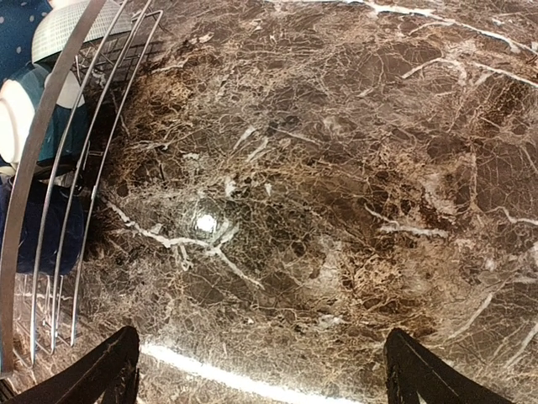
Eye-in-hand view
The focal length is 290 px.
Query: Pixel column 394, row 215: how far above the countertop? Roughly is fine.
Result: 0 mm
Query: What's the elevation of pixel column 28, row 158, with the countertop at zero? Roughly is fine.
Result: 106 mm
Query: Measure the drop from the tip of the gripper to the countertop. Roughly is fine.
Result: 97 mm
